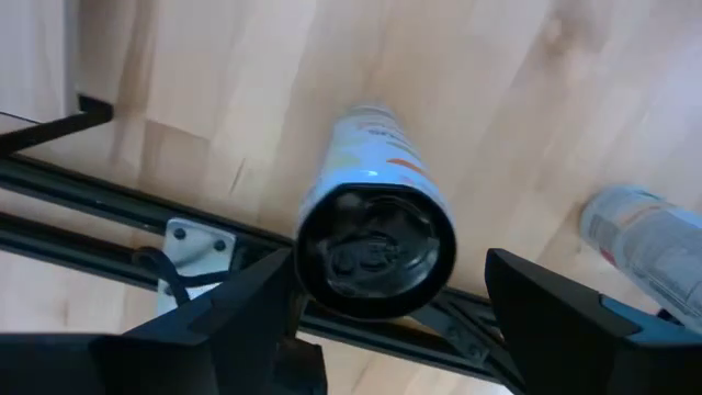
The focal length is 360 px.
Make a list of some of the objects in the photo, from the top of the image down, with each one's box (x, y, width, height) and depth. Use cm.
1. bottle with black cap: [295, 105, 161, 215]; 11.2 cm
2. black metal rail: [0, 158, 498, 224]; 25.0 cm
3. clear plastic bottle: [580, 185, 122, 147]; 21.6 cm
4. silver metal bracket: [157, 218, 79, 97]; 26.9 cm

